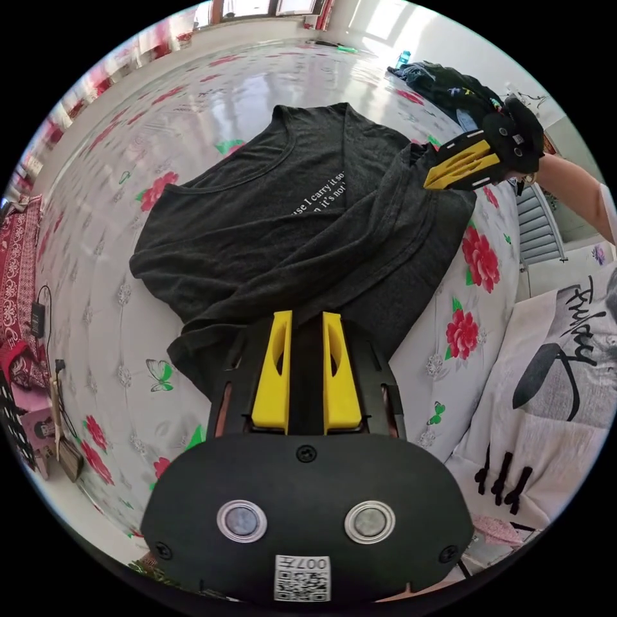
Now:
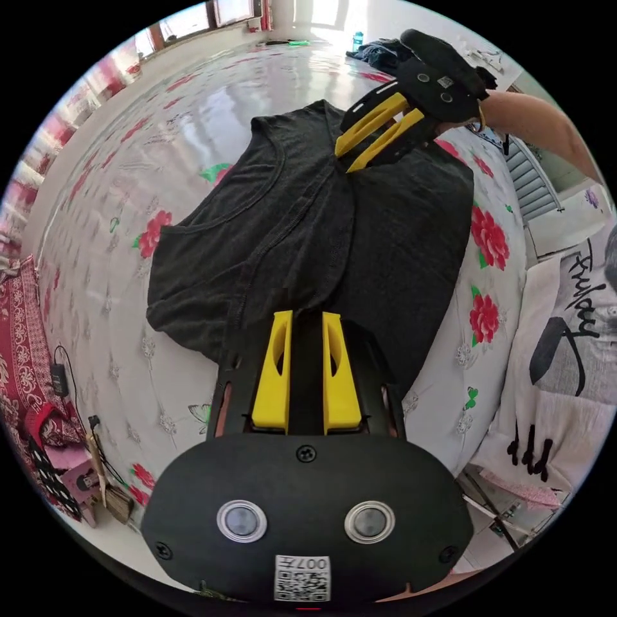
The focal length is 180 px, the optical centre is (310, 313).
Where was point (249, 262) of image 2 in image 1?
[235, 228]
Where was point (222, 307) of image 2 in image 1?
[199, 264]
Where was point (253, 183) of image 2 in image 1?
[259, 161]
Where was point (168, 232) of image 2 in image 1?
[171, 191]
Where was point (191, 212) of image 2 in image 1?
[196, 176]
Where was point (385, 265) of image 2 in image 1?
[365, 255]
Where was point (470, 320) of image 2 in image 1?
[446, 332]
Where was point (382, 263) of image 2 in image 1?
[362, 253]
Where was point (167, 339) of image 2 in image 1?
[142, 287]
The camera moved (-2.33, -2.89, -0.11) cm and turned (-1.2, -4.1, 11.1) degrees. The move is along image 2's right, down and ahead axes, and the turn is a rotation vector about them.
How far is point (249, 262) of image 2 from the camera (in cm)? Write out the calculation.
Same point in image 1: (235, 228)
Lens distortion: too large to triangulate
Estimated depth ≈ 19.6 cm
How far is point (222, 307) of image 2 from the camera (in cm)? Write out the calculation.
Same point in image 1: (199, 264)
Lens distortion: too large to triangulate
Estimated depth ≈ 18.9 cm
